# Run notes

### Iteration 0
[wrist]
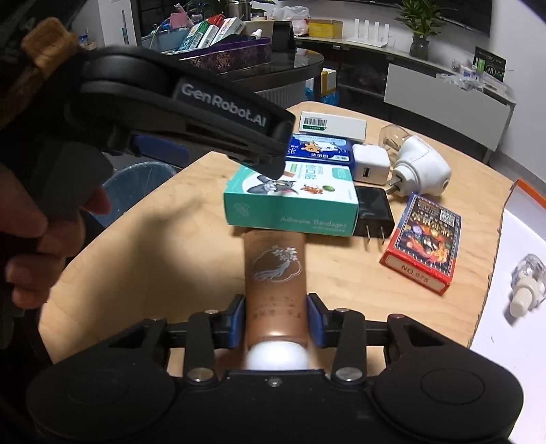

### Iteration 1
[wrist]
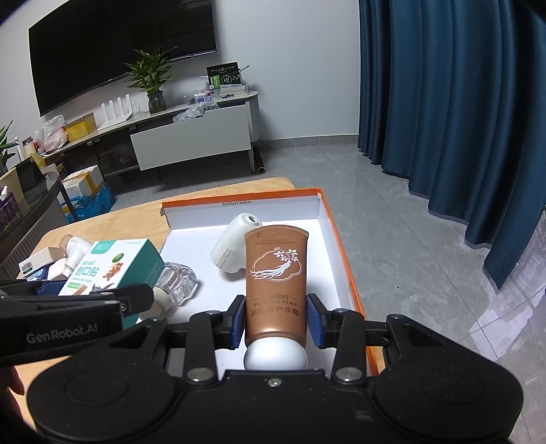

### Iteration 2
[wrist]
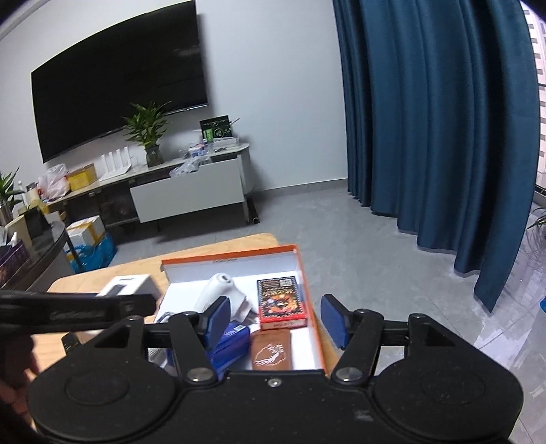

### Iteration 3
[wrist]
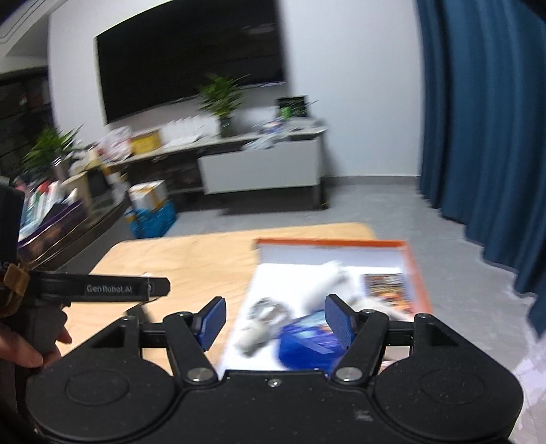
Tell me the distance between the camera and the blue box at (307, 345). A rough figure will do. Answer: Roughly 209 millimetres.
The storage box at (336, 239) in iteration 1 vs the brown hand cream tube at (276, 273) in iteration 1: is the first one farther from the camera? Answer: Yes.
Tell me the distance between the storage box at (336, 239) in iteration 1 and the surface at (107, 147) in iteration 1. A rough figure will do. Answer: Roughly 1509 millimetres in a straight line.
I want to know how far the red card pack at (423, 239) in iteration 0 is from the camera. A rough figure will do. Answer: About 178 millimetres.
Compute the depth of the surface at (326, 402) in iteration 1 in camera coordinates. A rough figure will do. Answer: Close to 47 millimetres.
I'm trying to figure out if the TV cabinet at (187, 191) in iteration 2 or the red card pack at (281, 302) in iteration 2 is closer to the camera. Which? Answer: That's the red card pack.
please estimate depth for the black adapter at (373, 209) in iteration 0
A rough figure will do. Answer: Looks like 199 millimetres.
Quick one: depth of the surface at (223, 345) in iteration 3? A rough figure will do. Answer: Maybe 281 millimetres.
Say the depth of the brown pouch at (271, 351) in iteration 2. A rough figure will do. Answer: 253 millimetres, roughly.
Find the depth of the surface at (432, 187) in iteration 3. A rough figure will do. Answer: Roughly 1314 millimetres from the viewpoint.
